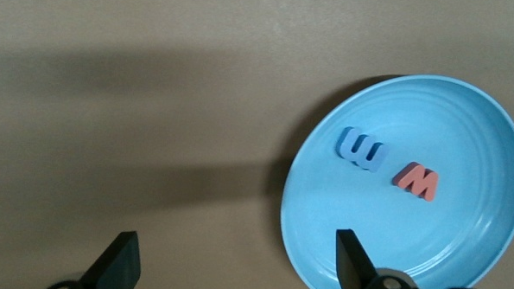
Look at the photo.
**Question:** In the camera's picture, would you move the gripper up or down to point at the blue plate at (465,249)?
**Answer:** down

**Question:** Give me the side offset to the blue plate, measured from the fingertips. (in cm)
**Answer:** right by 18.6 cm

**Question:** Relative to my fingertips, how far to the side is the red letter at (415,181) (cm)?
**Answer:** right by 13.3 cm

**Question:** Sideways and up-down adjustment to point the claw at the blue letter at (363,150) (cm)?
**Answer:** right by 9.0 cm and up by 2.1 cm

